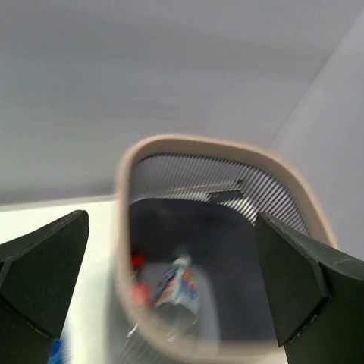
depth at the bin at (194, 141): 378 millimeters
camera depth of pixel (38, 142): 509 millimeters
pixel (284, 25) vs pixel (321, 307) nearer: pixel (321, 307)
